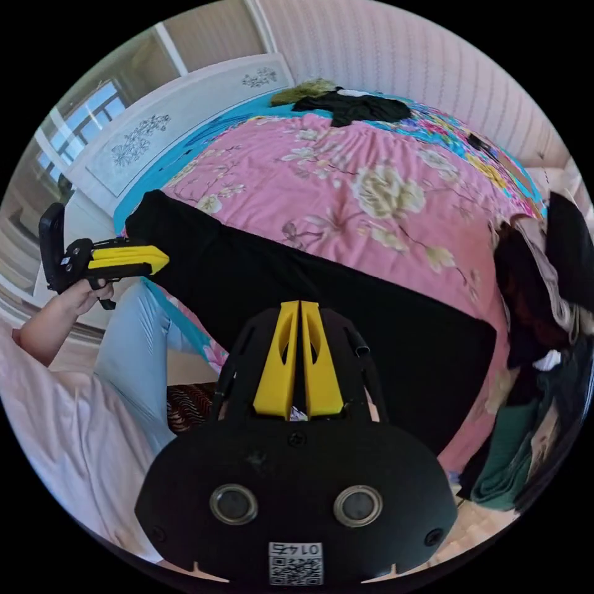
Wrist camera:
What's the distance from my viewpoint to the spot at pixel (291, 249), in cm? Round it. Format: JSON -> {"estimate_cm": 30}
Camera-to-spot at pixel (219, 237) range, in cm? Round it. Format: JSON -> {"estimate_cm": 34}
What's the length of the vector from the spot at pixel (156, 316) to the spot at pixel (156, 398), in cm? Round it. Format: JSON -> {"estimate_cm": 26}
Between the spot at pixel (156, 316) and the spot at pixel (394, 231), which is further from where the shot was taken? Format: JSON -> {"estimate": "spot at pixel (156, 316)"}
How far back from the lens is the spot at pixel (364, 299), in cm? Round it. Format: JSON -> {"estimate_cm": 25}
